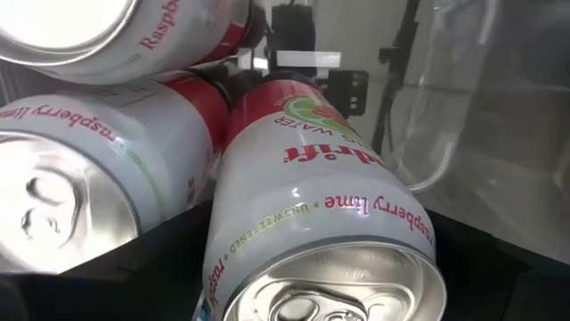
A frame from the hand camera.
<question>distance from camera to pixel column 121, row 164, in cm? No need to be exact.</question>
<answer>8 centimeters</answer>
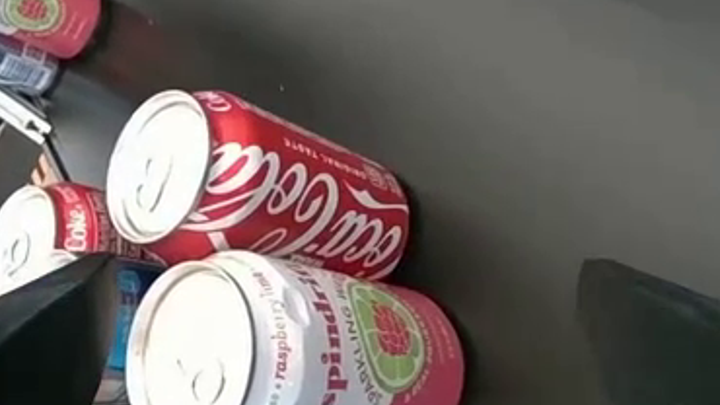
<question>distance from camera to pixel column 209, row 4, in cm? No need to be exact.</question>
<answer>42 centimeters</answer>
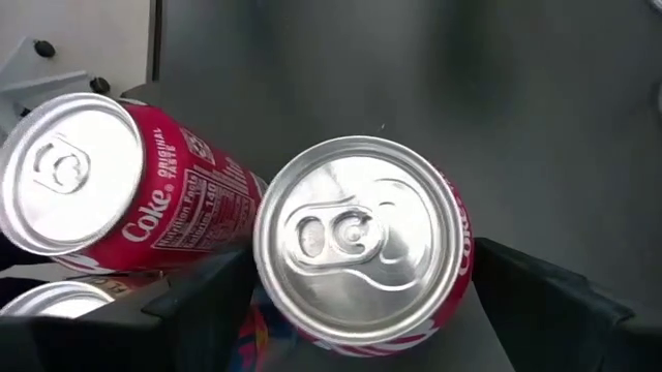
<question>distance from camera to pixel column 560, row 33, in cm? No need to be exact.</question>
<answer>22 centimeters</answer>
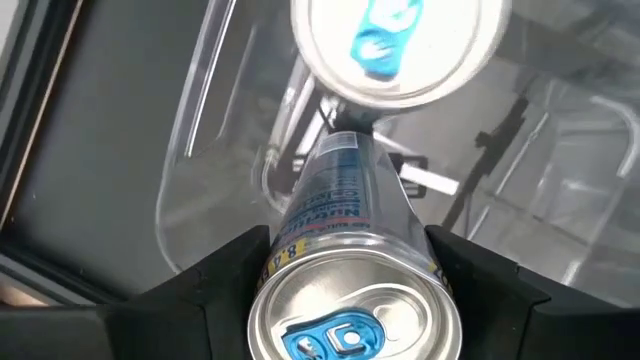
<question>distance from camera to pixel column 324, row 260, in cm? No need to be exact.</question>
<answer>7 centimeters</answer>
